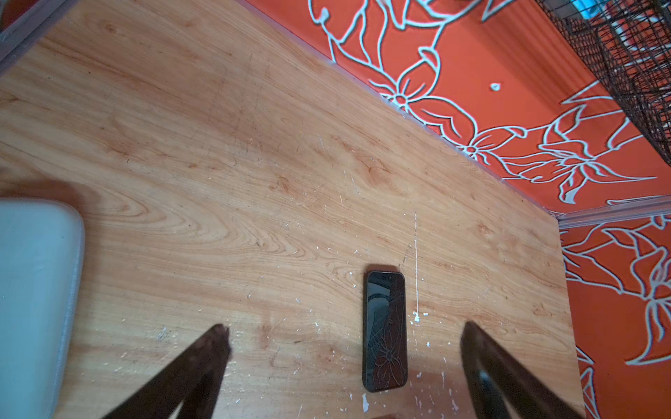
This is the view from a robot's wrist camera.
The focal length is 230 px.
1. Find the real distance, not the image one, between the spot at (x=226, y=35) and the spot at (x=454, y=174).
0.497 meters
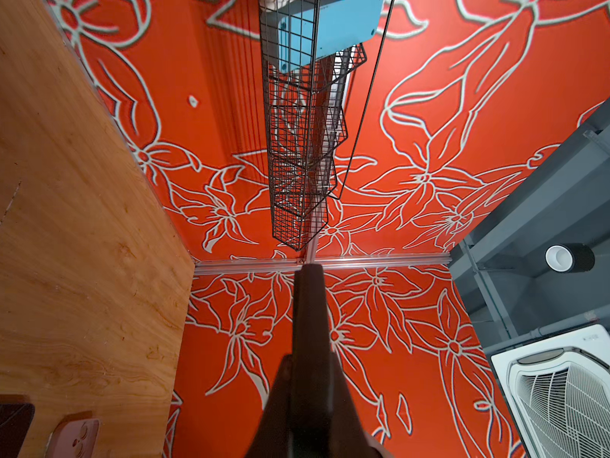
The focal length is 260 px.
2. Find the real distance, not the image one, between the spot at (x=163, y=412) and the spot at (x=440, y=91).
0.872 meters
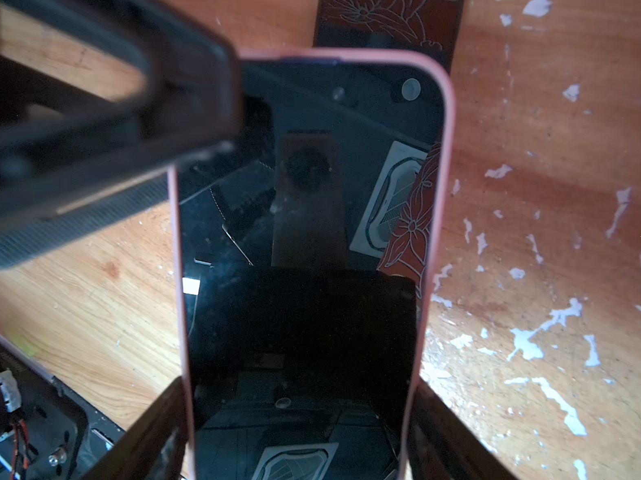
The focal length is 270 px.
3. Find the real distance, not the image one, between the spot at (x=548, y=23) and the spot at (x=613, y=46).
0.029 meters
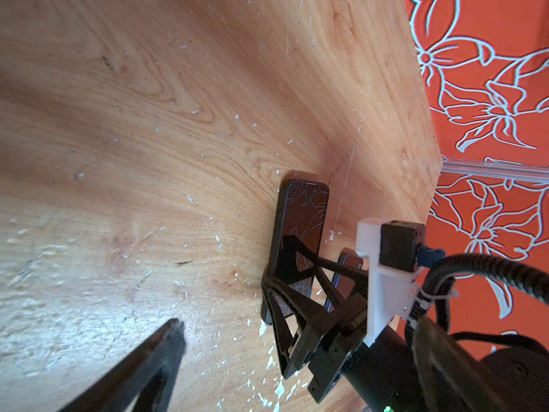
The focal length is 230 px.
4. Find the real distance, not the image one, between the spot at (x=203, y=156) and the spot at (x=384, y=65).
0.316 meters
